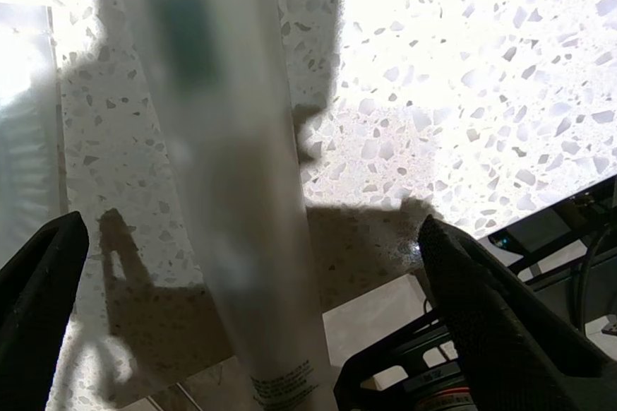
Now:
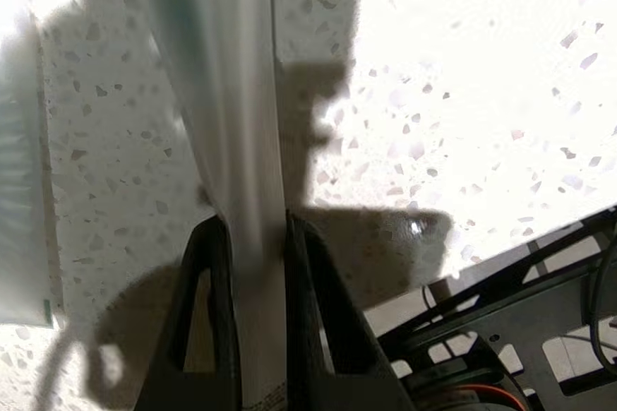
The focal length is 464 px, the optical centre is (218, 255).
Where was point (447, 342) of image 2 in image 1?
[441, 346]
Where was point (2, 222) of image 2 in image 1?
[22, 221]
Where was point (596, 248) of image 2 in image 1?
[583, 252]
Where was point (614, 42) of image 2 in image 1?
[548, 56]
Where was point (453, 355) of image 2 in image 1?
[448, 359]
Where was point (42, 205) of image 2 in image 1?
[58, 206]
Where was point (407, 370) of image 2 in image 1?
[403, 374]
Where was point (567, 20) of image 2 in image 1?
[507, 38]
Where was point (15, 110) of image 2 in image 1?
[36, 121]
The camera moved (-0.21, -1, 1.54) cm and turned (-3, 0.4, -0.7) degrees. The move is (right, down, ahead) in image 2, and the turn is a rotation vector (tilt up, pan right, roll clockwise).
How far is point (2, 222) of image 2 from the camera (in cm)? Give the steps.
Match in image 1: (22, 221)
Lens distortion: small
Corrected for the turn = (22, 221) rotated by (3, -0.4, 0.7) degrees = (18, 194)
Shift in y = 194 − 222 = -28 px
Pixels from centre = 194 − 255 = -61 px
Depth = (focal length × move down − pixels from centre × move ahead) / shift = (464 × (-1) − (-61) × 1.54) / (-28) = (-464 − (-93.94)) / (-28) = -370.06 / (-28) = 13.2 cm
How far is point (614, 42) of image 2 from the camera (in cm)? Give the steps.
Match in image 1: (548, 56)
Lens distortion: small
Corrected for the turn = (548, 56) rotated by (3, -0.4, 0.7) degrees = (554, 32)
Shift in x = 554 − 614 = -60 px
Pixels from centre = 554 − 218 = 336 px
Depth = (focal length × move right − pixels from centre × move ahead) / shift = (464 × (-0.21) − 336 × 1.54) / (-60) = (-97.44 − 517.44) / (-60) = -614.88 / (-60) = 10.2 cm
